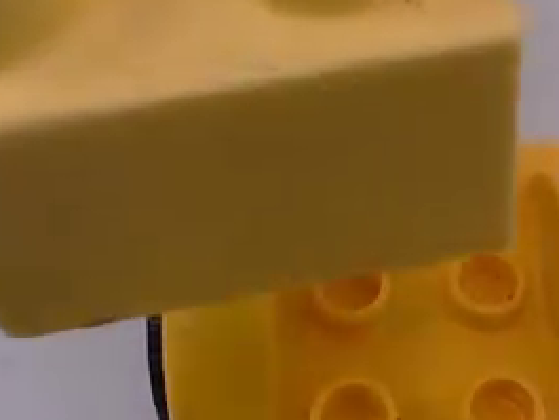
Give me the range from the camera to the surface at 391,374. 8.8 cm
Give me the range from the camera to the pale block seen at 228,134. 4.4 cm
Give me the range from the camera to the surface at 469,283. 9.1 cm
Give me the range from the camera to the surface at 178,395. 8.6 cm
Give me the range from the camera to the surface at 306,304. 9.2 cm
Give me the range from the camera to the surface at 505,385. 8.3 cm
